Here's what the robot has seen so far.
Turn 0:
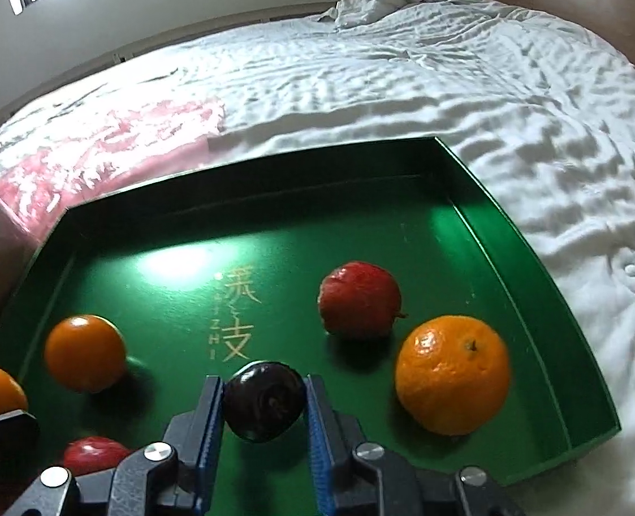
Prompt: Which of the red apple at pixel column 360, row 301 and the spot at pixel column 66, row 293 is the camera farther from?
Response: spot at pixel column 66, row 293

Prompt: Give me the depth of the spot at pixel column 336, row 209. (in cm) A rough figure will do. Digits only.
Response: 23

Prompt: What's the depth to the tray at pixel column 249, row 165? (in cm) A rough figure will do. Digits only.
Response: 24

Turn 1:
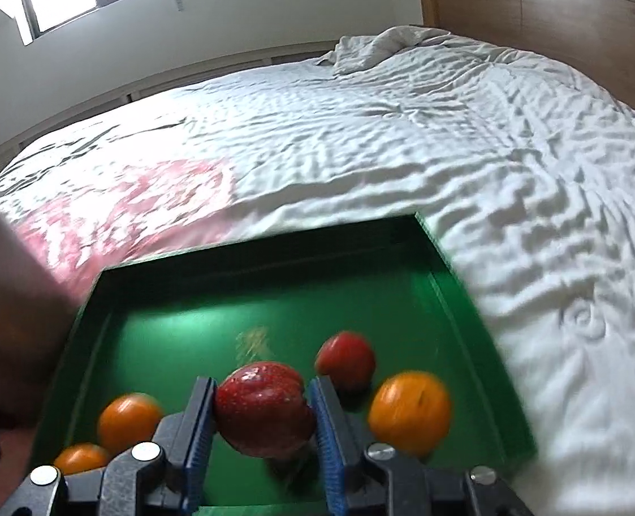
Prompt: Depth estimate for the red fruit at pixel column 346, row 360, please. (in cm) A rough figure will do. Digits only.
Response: 19

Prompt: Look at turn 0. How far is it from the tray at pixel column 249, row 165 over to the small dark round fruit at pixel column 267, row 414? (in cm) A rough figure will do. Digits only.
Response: 18

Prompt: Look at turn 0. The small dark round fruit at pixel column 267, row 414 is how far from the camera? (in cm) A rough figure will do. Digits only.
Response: 10

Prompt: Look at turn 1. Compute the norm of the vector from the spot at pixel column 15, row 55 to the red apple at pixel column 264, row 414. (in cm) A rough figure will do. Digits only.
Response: 241

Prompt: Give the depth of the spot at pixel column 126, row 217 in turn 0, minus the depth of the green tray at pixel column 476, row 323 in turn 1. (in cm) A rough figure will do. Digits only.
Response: 4

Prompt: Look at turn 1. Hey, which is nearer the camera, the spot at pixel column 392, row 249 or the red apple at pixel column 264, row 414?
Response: red apple at pixel column 264, row 414

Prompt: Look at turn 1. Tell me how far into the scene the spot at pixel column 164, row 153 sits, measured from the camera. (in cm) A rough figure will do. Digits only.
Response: 59

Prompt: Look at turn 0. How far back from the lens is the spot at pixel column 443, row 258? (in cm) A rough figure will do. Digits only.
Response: 19

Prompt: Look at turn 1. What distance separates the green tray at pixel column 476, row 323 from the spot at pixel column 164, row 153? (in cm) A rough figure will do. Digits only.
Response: 59

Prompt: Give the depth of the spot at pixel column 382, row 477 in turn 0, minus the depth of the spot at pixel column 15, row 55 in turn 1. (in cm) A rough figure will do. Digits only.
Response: -114

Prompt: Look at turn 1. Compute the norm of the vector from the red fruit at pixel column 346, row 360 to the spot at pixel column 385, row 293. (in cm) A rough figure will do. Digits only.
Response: 9

